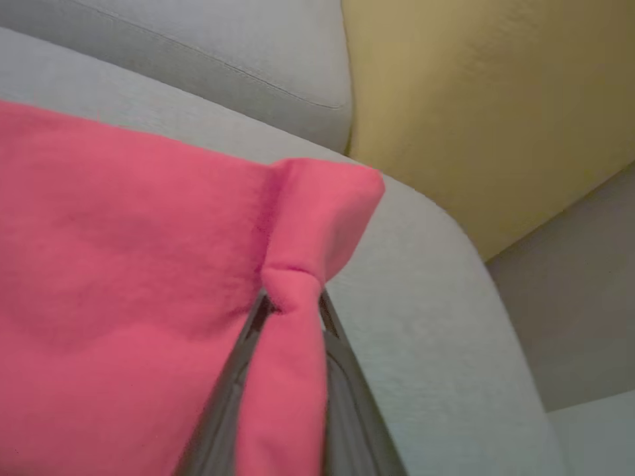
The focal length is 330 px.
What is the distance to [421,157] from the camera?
1.460 ft

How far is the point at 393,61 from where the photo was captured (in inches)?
19.94

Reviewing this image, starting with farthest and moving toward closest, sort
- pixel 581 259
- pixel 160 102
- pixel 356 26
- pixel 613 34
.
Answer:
pixel 356 26, pixel 581 259, pixel 613 34, pixel 160 102

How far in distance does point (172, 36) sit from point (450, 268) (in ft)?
1.38

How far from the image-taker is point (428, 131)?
0.43 meters

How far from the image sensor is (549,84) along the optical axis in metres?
0.37

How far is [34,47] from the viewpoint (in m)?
0.24

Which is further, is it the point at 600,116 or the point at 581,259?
the point at 581,259

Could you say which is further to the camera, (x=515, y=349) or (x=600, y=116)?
(x=600, y=116)

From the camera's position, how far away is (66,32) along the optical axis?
36.5 centimetres

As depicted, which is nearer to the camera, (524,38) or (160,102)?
(160,102)

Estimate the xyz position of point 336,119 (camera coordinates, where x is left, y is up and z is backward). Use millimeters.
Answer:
(-27, 175, -502)

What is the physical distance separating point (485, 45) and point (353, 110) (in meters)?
0.23

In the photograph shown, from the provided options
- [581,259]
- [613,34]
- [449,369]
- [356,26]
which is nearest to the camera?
[449,369]

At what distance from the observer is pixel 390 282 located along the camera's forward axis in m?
0.24

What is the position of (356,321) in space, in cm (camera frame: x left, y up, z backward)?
(-2.4, -5.2, -20.3)

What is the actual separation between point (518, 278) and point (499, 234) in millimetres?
95

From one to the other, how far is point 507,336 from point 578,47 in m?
0.29

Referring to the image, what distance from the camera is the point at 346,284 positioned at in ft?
0.72

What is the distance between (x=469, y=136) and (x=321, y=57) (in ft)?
0.95

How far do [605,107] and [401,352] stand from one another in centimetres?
38.6

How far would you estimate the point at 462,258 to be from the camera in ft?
1.10

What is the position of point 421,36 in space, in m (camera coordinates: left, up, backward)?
(-0.135, 0.265, -0.458)
